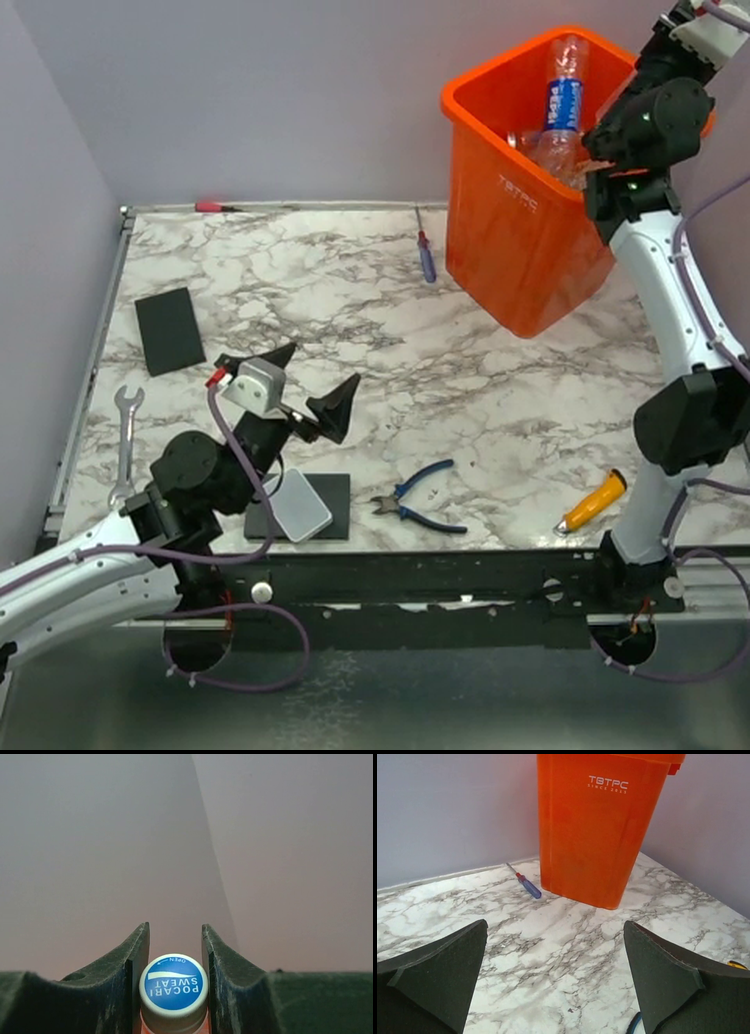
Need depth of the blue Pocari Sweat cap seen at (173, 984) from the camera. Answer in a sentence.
From where the picture was taken, the blue Pocari Sweat cap seen at (173, 984) is about 4.4 in away.
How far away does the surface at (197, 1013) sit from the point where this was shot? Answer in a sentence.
The surface at (197, 1013) sits 4.2 in from the camera.
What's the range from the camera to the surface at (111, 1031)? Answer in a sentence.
From the lens, the surface at (111, 1031) is about 2.8 in away.
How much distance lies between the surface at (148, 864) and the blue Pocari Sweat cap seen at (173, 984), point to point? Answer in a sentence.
The real-world distance between the surface at (148, 864) and the blue Pocari Sweat cap seen at (173, 984) is approximately 13.1 in.
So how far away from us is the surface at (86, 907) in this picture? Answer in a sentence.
In camera coordinates, the surface at (86, 907) has a depth of 15.5 in.
